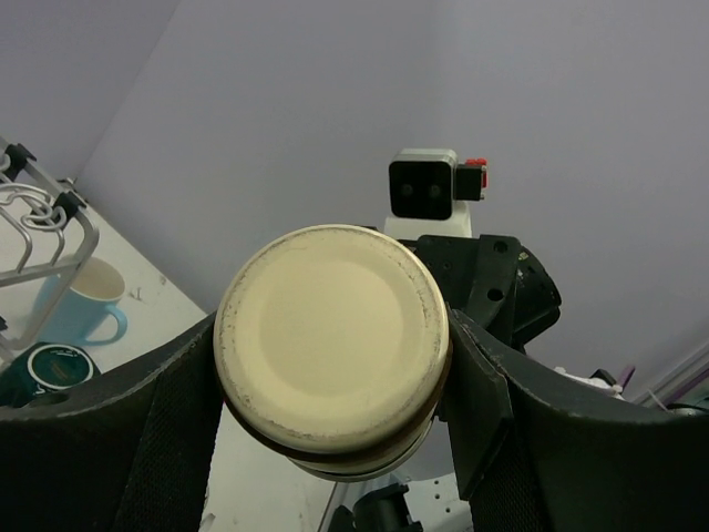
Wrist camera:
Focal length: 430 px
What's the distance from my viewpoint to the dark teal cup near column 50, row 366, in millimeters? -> The dark teal cup near column 50, row 366 sits about 341 mm away.
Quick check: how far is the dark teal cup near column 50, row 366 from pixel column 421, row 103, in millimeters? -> 630 mm
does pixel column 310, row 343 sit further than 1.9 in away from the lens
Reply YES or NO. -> YES.
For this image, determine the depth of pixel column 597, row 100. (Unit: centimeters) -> The depth is 67.8 cm.
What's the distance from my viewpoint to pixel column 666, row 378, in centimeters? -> Its depth is about 73.6 cm.
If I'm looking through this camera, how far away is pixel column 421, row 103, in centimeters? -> 72.6 cm, roughly.
